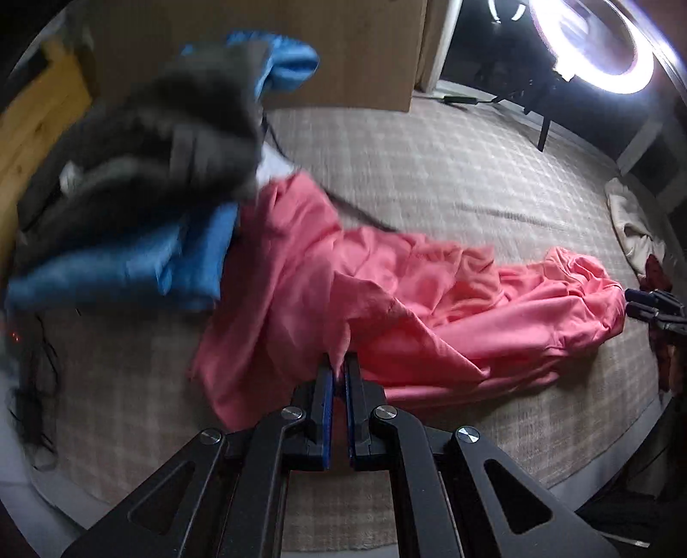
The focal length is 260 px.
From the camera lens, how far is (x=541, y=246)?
1.012 ft

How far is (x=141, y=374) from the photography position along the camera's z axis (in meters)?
0.198

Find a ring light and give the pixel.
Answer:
[593, 47]

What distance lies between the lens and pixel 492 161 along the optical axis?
386 mm

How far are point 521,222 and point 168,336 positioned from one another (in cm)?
48.1

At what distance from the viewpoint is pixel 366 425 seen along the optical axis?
0.238 ft

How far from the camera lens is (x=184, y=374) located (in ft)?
0.676

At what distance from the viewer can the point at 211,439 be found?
59 millimetres

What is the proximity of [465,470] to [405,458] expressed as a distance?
0.016m

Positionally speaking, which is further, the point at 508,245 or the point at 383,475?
the point at 508,245

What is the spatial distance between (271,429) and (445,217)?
1.058 ft

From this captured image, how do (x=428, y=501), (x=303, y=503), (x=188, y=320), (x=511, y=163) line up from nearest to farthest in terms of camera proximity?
1. (x=428, y=501)
2. (x=303, y=503)
3. (x=188, y=320)
4. (x=511, y=163)

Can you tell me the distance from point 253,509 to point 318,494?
0.184m

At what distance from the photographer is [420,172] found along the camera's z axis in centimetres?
35.2

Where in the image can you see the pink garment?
[430, 301]

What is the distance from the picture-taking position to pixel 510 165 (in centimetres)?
39.1

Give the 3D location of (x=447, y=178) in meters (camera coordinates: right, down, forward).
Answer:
(0.160, -0.165, 0.350)

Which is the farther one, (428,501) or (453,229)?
(453,229)

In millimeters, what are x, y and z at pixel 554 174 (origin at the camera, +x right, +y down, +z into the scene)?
(476, -255, 404)
